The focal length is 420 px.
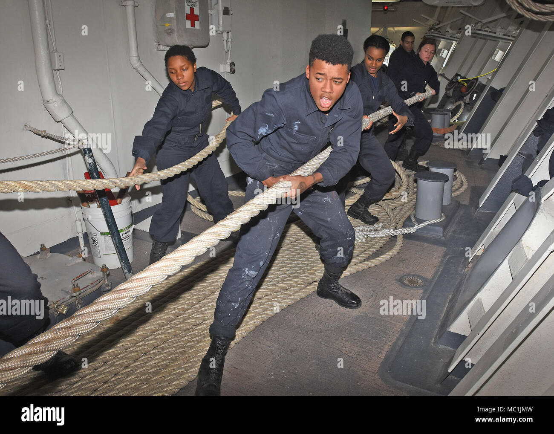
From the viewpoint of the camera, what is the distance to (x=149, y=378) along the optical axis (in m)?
2.26

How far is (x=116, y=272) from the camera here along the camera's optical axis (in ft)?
11.3

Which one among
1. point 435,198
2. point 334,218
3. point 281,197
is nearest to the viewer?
point 281,197

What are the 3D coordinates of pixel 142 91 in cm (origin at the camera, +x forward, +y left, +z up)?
(412, 132, 123)

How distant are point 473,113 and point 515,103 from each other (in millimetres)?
1722

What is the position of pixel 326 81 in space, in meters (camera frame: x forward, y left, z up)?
(2.00, -0.24, 0.65)

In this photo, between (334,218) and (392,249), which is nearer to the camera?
(334,218)

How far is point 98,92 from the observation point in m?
3.69

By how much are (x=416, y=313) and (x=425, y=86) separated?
156 inches

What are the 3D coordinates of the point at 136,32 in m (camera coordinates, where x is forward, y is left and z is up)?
(3.88, 1.30, 1.71)

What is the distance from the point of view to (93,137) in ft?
11.9

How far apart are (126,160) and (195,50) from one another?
59.2 inches

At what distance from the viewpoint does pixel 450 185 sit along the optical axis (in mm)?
4445

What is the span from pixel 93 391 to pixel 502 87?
26.9ft

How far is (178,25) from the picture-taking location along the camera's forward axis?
4016 mm

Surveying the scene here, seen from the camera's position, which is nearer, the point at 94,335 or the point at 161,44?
the point at 94,335

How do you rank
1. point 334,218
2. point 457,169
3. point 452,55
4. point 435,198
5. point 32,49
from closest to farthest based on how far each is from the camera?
point 334,218, point 32,49, point 435,198, point 457,169, point 452,55

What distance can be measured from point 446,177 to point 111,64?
3238 mm

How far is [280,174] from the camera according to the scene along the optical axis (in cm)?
239

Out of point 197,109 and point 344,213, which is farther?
point 197,109

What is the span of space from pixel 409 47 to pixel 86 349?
204 inches

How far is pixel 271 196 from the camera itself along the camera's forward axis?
1881 mm
